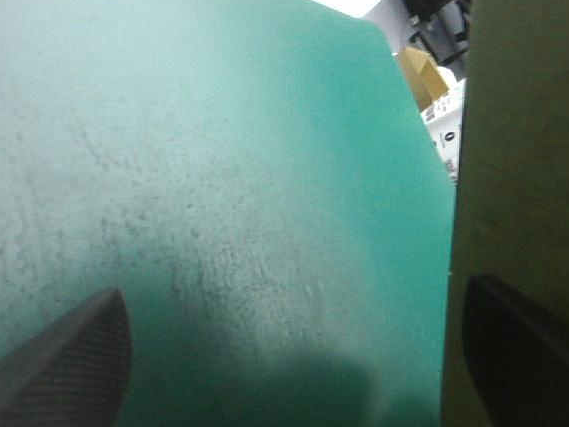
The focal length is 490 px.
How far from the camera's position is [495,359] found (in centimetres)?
10.5

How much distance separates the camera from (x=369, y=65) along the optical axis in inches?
31.35

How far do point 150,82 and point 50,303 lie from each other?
0.706ft

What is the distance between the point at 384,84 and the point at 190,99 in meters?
0.439

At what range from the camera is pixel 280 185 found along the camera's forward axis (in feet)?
1.642

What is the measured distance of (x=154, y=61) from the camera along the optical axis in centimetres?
45.0

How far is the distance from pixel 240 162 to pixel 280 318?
152 mm

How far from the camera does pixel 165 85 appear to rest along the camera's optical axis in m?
0.447

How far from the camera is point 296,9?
0.696 m

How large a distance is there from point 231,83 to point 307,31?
0.763ft

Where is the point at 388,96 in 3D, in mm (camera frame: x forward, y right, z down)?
(798, 170, -192)

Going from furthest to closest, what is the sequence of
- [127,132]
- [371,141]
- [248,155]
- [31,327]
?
1. [371,141]
2. [248,155]
3. [127,132]
4. [31,327]

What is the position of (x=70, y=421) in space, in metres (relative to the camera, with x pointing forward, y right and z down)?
(0.096, -0.040, 0.039)

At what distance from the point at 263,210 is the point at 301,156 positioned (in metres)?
0.110

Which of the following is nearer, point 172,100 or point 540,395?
point 540,395

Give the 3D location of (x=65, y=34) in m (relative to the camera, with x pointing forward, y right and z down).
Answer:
(0.391, -0.174, -0.143)

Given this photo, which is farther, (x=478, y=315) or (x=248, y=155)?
(x=248, y=155)

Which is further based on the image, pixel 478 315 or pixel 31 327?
pixel 31 327

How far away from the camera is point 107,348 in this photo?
0.364ft

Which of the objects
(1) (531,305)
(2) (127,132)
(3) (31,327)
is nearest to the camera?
(1) (531,305)

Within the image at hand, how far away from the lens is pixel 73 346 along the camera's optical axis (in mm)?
96

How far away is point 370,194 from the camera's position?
24.42 inches

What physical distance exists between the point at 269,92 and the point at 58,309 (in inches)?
13.43
